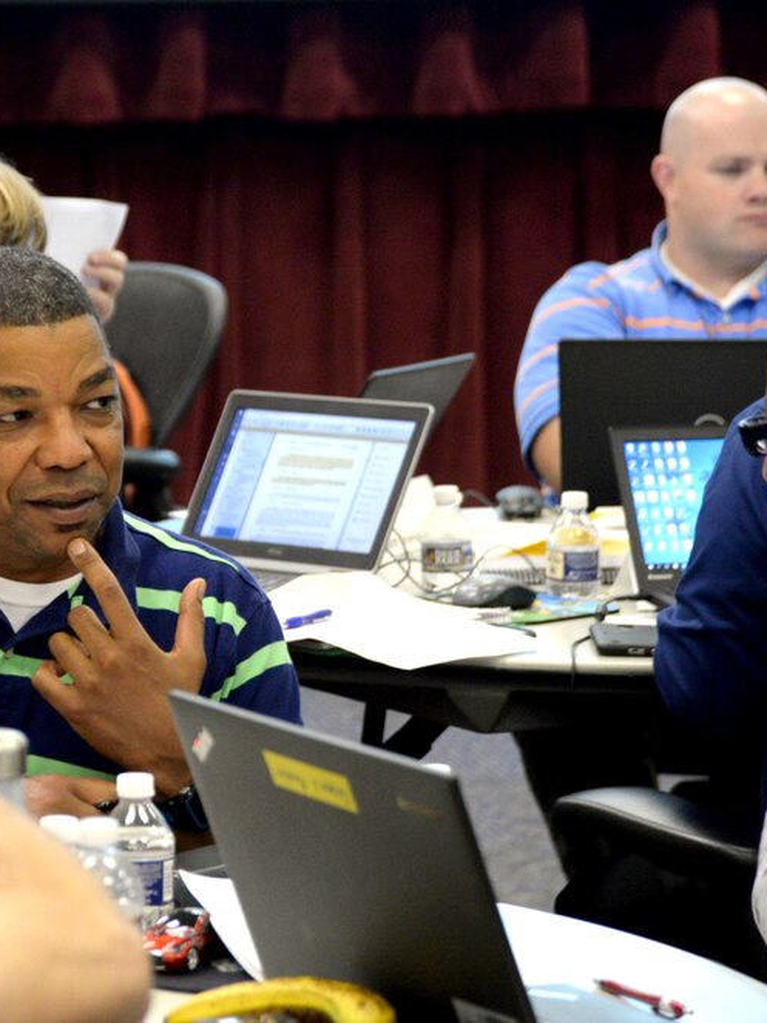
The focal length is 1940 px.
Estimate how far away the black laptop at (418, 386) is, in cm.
377.1
